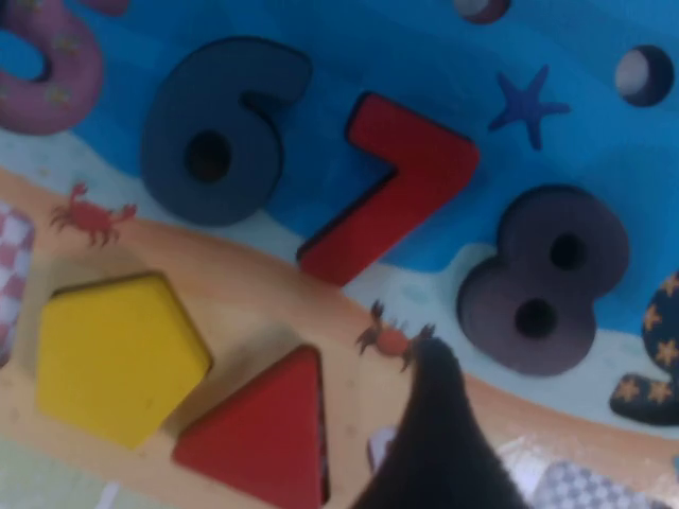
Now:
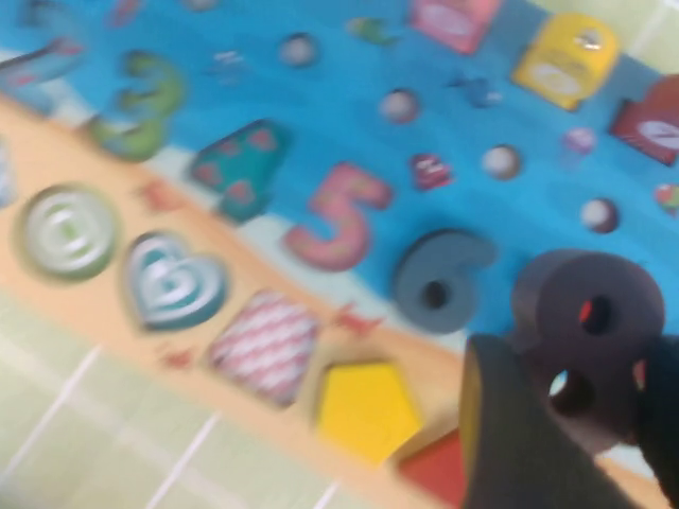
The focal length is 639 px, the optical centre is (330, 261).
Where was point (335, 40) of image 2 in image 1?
out of view
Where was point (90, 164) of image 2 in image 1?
out of view
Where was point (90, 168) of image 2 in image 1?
out of view
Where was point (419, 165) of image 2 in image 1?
out of view
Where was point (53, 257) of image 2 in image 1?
out of view
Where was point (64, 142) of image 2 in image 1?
out of view
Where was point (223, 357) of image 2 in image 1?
out of view
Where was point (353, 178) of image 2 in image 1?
out of view
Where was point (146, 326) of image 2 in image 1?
out of view
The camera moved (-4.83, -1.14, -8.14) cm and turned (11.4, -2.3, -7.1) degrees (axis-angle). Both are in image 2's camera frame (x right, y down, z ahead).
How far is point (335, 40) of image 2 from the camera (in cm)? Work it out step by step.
Same point in image 1: out of view, so can't triangulate
Depth by eye ≈ 23.4 cm
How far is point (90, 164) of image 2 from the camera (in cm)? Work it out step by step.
Same point in image 1: out of view, so can't triangulate
Depth by eye ≈ 23.8 cm
